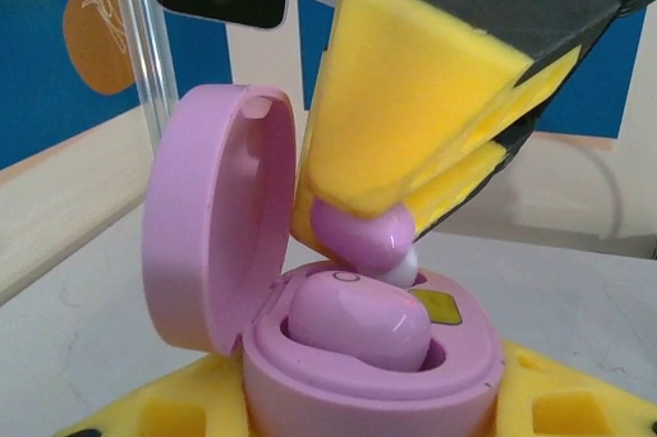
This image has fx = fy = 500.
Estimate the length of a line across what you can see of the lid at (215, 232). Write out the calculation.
Physical size ≈ 3.5 cm
Endpoints: (202, 350), (232, 85)
Size in pixels = √((232 - 202)² + (350 - 85)²) = 267 px
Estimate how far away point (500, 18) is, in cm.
8.4
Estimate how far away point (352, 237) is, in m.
0.09
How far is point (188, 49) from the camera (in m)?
0.73
